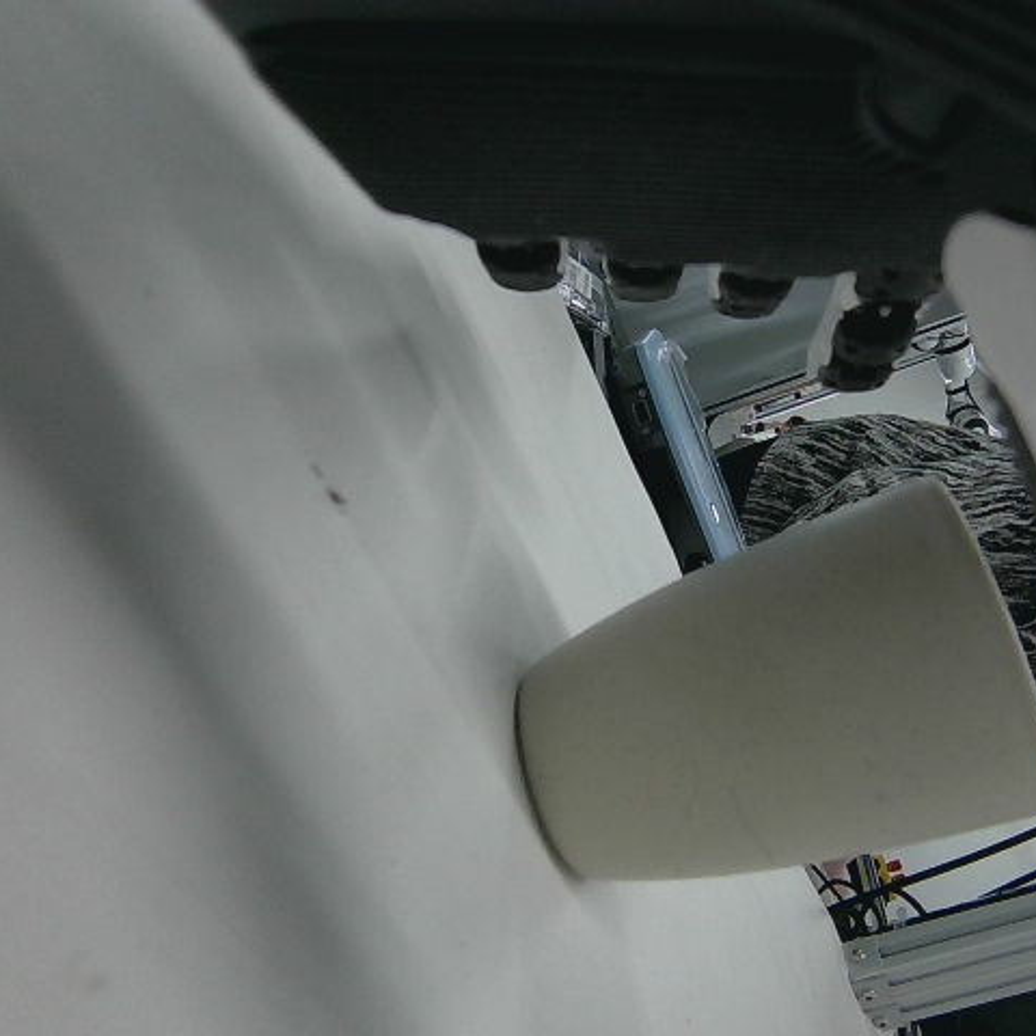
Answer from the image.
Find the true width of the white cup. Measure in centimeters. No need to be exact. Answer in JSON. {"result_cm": 7}
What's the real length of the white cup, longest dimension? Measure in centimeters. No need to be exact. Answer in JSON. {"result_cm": 11}
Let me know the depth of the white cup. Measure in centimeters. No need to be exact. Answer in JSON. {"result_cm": 20}
